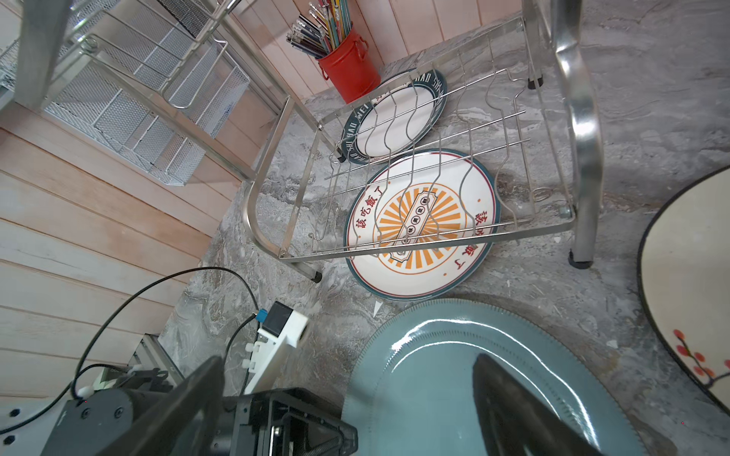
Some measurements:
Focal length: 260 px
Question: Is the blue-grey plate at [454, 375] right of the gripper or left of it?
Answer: The blue-grey plate at [454, 375]? right.

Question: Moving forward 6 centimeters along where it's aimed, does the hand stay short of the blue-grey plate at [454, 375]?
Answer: Yes

